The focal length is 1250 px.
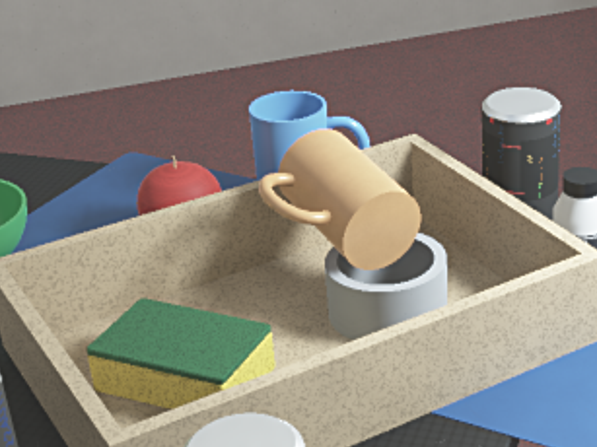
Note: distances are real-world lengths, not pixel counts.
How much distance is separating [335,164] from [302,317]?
12.6 centimetres

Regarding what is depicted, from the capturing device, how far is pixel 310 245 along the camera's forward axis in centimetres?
108.7

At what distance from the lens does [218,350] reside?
2.936ft

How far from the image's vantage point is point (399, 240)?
0.96 m

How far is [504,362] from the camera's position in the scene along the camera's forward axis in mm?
895

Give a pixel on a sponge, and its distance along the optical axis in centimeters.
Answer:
(177, 354), 89.5 centimeters

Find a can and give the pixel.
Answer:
(524, 146)

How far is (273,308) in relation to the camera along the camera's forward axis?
101.0cm

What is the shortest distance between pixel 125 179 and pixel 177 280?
0.23 meters

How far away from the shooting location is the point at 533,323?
0.89 meters

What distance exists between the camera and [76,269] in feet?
3.25

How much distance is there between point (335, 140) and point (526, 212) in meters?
0.16

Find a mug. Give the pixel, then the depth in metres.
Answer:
[345,199], 0.937 metres

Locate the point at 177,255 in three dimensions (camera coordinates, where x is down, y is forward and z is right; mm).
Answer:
(26, 1027, -96)

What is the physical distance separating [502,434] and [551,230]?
174 mm

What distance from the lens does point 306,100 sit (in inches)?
45.31

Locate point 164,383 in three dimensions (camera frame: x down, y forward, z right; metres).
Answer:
(0.112, 0.892, -0.093)
